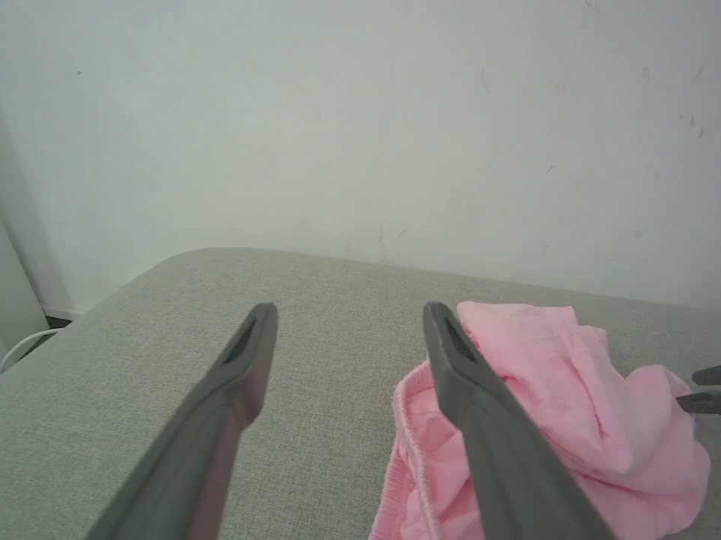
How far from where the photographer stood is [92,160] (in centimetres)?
68.9

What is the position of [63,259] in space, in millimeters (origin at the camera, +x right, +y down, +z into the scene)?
(-670, -24, 831)

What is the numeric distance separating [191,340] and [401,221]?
39.5cm

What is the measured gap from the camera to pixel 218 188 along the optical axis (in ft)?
2.189

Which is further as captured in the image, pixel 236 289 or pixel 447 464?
pixel 236 289

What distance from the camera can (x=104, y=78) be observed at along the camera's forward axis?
23.95 inches

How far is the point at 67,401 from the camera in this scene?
10.92 inches

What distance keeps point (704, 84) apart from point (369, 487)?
2.039 ft

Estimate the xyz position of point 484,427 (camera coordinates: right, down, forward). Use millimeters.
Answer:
(23, 29, 68)

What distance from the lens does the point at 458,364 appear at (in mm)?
81

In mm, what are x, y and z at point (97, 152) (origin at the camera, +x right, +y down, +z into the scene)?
(-488, -218, 679)

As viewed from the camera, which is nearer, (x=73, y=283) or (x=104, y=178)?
(x=104, y=178)

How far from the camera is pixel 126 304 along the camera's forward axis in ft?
1.306

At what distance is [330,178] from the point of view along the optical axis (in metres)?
0.618

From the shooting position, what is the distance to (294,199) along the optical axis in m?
0.649

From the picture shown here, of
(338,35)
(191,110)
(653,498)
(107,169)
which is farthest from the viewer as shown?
(107,169)

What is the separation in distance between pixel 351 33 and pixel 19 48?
23.21 inches

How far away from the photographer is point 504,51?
0.484 meters

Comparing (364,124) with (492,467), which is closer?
(492,467)

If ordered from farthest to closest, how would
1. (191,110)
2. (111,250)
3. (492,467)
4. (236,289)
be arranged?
1. (111,250)
2. (191,110)
3. (236,289)
4. (492,467)

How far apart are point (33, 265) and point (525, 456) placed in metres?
1.130

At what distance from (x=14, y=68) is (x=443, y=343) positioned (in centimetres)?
91.6
